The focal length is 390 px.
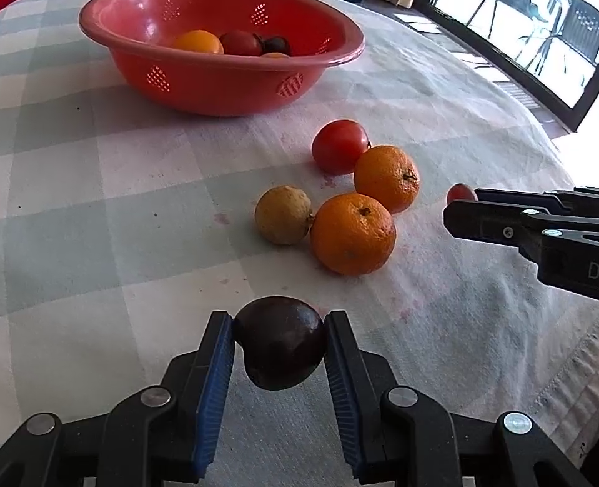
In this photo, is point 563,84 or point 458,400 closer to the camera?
point 458,400

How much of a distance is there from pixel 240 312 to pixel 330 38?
23.0 cm

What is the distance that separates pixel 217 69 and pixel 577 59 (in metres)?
2.49

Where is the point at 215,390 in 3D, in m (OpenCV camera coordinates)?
(-0.020, 0.036, 0.088)

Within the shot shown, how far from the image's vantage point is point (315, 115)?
0.26m

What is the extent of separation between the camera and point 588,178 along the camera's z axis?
139.8 cm

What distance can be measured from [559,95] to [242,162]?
7.701ft

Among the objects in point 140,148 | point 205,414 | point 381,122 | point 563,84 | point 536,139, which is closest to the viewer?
point 205,414

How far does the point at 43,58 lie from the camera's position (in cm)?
24.3

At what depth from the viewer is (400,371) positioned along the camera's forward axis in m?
0.16

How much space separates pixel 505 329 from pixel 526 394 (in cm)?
3.7

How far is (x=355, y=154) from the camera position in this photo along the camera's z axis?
0.21 meters

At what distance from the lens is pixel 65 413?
111mm

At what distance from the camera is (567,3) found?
1.55 metres

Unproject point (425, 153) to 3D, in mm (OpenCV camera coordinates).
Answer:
(91, -64, 264)

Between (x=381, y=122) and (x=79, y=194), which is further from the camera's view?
(x=381, y=122)

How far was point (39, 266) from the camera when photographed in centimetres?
14.2

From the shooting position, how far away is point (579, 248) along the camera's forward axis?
0.10m

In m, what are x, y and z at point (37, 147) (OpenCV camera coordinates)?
(-0.152, -0.055, 0.183)

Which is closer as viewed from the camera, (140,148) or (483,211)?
(483,211)

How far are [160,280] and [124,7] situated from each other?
21.9 centimetres

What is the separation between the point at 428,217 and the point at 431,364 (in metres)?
0.09

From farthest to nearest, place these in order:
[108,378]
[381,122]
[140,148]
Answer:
[381,122] → [140,148] → [108,378]
